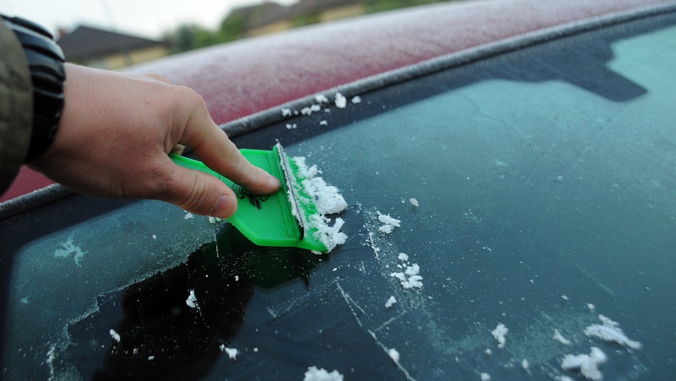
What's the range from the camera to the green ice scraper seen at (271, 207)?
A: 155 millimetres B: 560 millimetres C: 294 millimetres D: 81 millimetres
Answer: C
